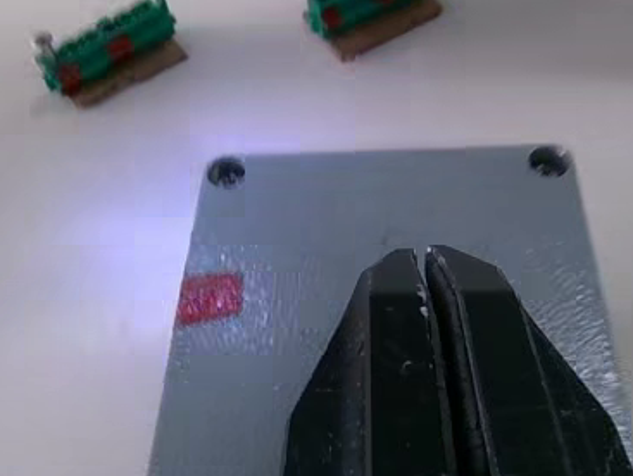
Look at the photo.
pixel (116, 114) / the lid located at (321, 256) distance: 5.3 in
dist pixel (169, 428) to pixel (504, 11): 7.7 in
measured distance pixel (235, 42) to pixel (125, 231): 3.4 in
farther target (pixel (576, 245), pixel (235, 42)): pixel (235, 42)
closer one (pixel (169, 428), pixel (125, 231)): pixel (169, 428)
